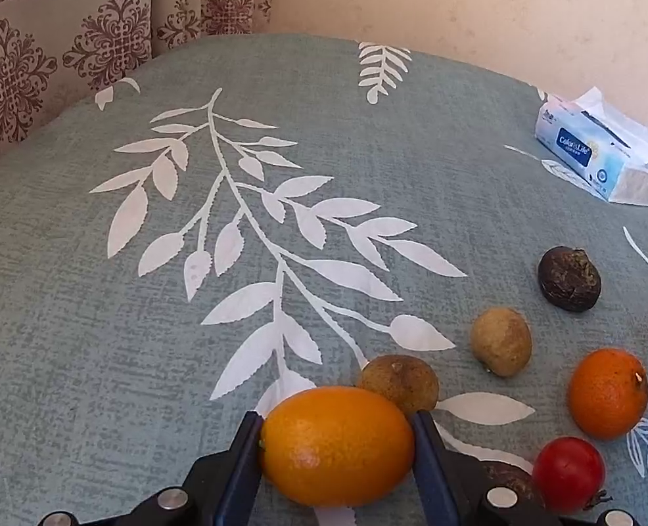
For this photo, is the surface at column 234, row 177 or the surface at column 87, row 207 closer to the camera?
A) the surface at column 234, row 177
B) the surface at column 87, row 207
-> B
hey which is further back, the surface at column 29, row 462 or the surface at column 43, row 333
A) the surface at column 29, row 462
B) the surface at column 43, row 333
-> B
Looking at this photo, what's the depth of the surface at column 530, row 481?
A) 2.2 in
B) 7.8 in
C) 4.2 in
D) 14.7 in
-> C
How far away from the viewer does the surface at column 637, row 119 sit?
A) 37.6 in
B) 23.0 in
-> A
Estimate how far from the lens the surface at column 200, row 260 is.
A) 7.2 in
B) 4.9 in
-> A
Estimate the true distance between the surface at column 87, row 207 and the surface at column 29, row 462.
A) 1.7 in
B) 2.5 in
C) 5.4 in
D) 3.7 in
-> C
